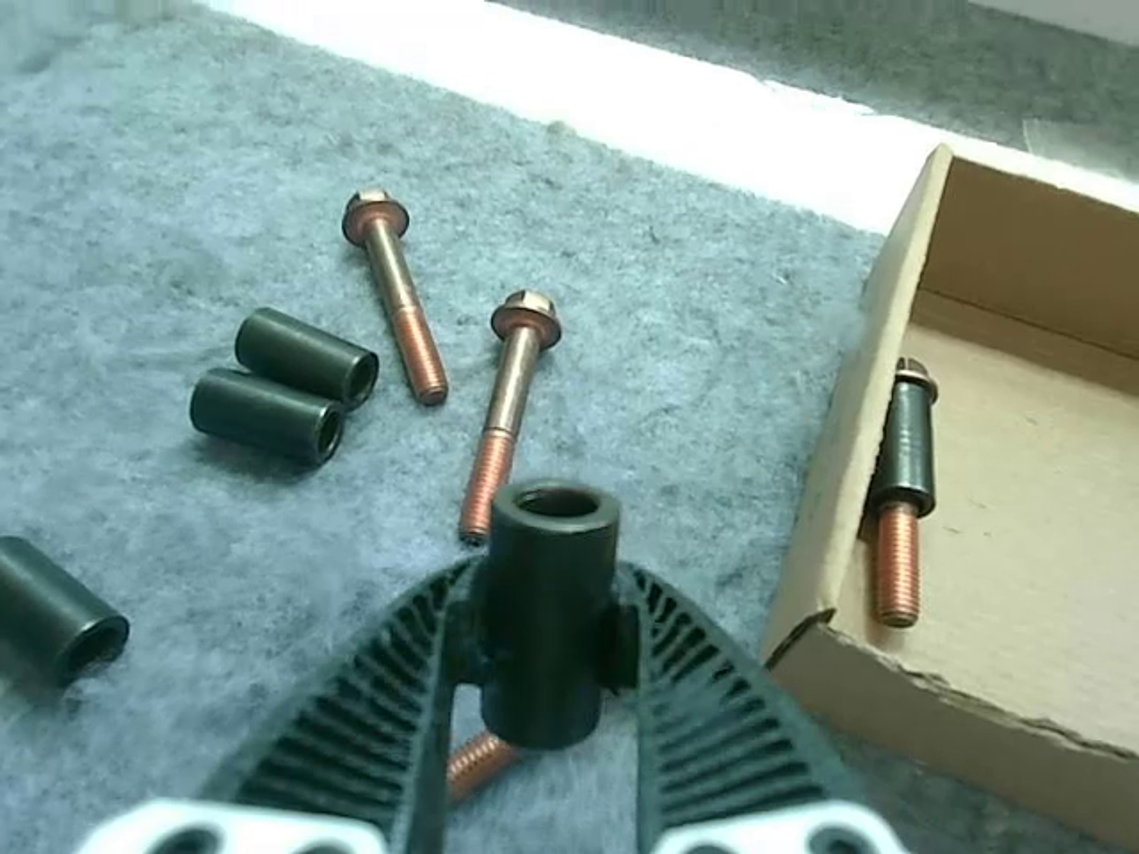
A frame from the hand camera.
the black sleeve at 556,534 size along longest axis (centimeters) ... 3.9
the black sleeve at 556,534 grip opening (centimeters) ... 1.9
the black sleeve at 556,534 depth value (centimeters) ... 11.1
